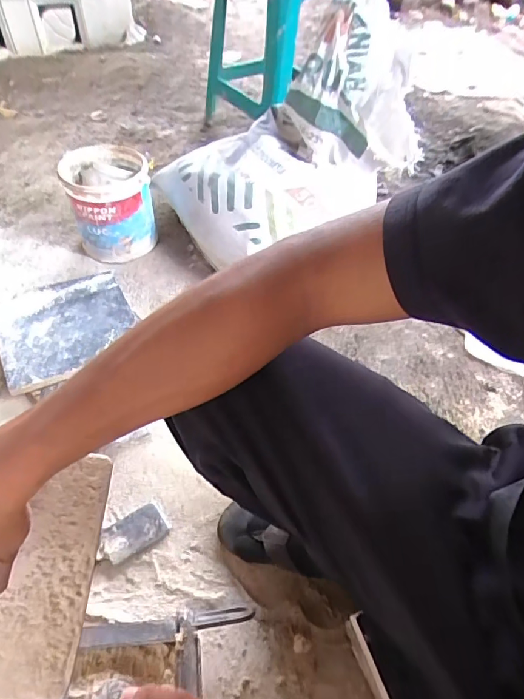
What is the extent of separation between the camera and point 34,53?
1.54m

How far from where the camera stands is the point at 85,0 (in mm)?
1511

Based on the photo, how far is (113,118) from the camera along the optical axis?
1.35 meters

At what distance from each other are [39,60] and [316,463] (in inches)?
67.24

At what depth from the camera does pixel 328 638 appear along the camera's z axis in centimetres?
59.0

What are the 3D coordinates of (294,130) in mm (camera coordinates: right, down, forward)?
(72, -487, 992)

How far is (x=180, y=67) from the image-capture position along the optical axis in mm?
1619

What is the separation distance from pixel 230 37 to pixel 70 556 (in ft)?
7.00

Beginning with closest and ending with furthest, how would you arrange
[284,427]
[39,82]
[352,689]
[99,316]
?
[284,427] < [352,689] < [99,316] < [39,82]

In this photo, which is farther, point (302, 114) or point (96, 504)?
point (302, 114)

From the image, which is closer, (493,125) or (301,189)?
(301,189)

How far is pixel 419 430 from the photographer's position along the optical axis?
388mm

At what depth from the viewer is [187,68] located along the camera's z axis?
5.355 ft

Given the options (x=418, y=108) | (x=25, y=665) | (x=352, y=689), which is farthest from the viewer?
(x=418, y=108)

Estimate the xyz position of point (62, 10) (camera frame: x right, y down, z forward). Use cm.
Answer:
(-62.2, -105.9, 139.3)

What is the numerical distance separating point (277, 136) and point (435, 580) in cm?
91.5

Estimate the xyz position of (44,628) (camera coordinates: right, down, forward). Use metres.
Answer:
(-0.188, 0.241, 0.385)

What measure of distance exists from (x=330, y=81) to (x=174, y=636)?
0.98 meters

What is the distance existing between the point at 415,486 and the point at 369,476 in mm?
39

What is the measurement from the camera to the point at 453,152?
153.2 centimetres

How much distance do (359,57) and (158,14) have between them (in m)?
1.11

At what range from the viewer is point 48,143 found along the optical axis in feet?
4.12

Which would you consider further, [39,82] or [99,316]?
[39,82]
